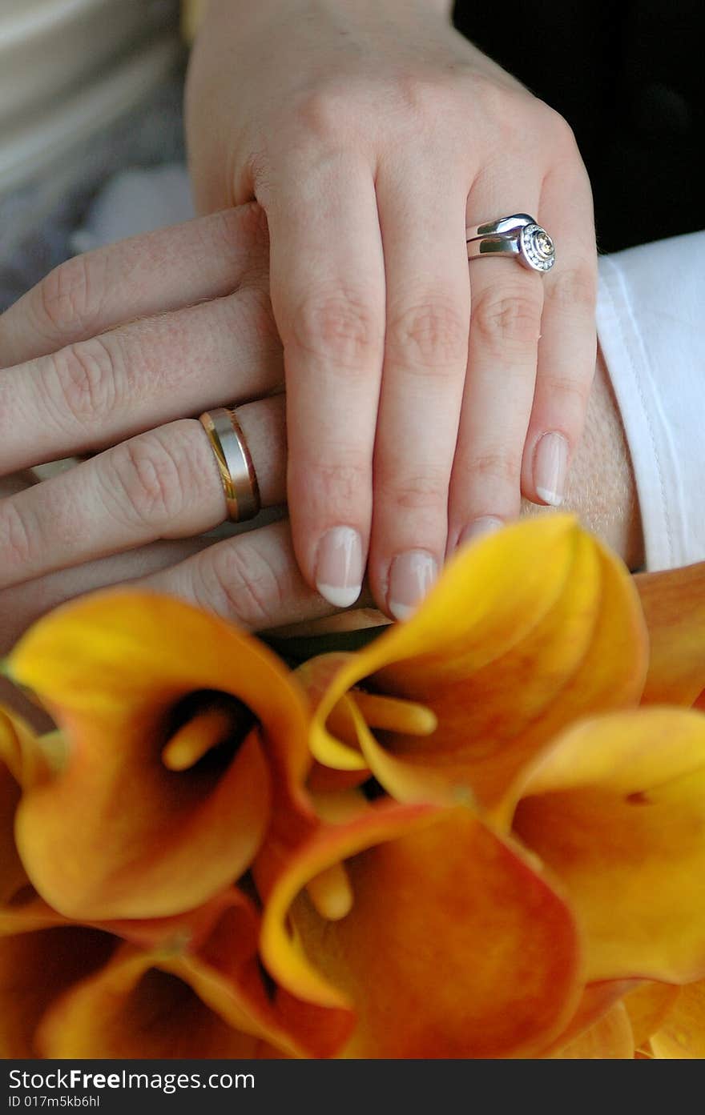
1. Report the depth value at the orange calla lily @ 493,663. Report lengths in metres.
0.264
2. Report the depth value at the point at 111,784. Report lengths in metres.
0.262
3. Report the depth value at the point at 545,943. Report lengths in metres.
0.240
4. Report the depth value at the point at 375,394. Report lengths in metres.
0.376
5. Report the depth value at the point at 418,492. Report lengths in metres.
0.365
